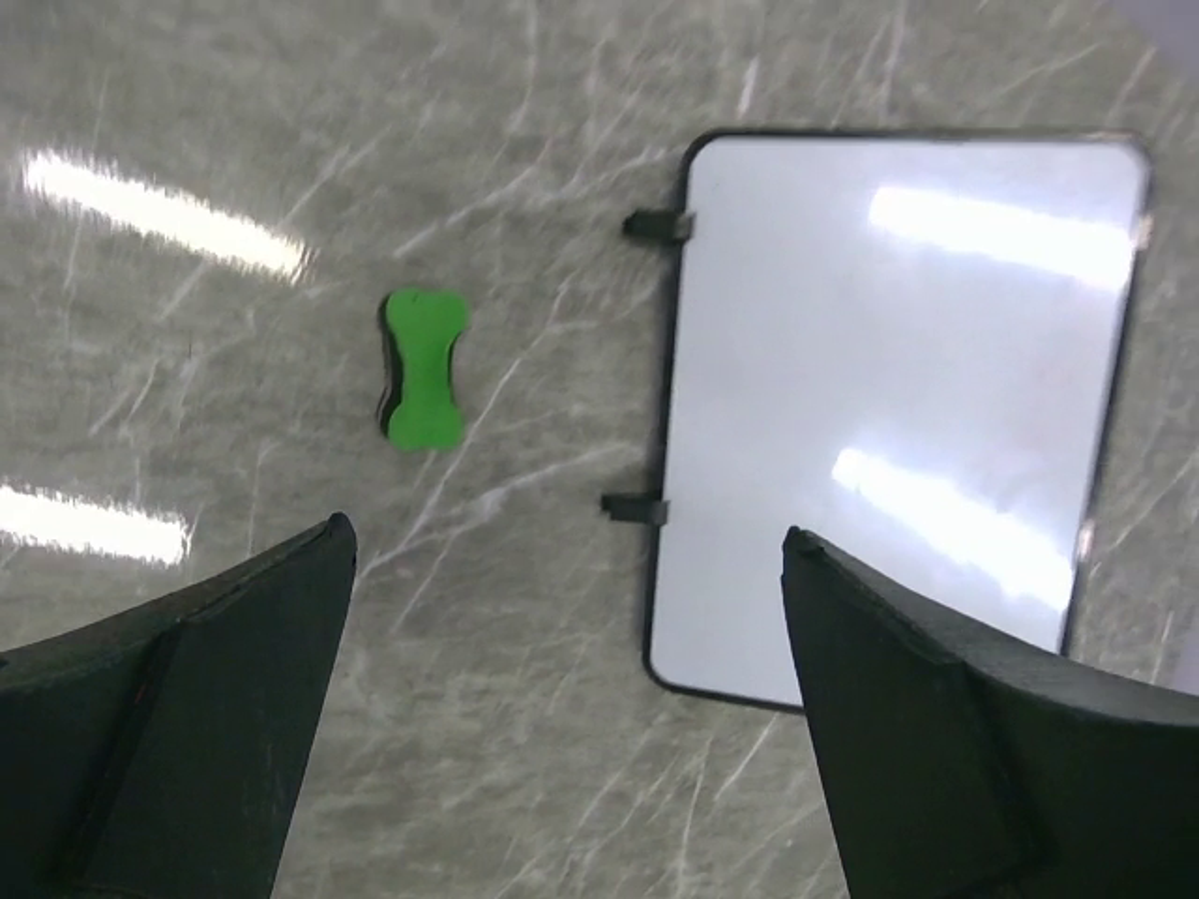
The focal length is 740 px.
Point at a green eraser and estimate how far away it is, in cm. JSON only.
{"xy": [422, 323], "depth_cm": 33.5}
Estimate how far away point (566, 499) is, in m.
0.40
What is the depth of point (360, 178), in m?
0.33
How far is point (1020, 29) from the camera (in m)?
0.48
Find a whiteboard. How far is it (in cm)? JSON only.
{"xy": [902, 323], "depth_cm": 35.1}
